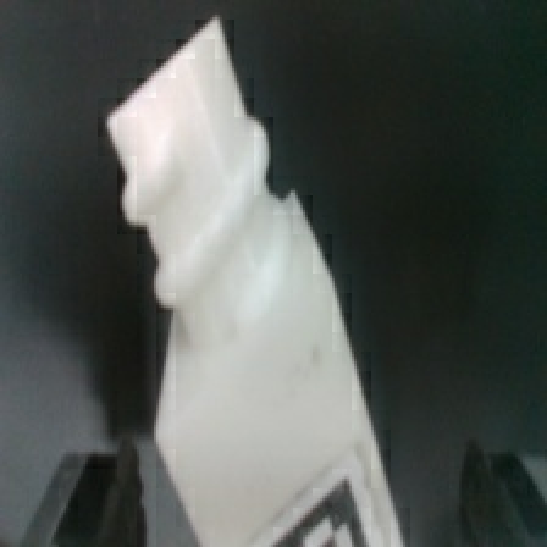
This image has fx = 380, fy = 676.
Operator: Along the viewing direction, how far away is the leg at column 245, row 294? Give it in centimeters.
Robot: I'd estimate 6.4 cm.
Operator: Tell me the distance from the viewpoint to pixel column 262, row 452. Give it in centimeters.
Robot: Estimated at 6.4 cm.
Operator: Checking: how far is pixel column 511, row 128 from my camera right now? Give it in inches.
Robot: It's roughly 3.7 in from the lens.
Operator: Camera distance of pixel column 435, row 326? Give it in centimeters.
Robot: Roughly 9.9 cm.
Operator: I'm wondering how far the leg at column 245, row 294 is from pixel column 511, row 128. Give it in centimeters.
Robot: 7.1 cm
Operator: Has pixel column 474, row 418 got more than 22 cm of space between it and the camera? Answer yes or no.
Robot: No
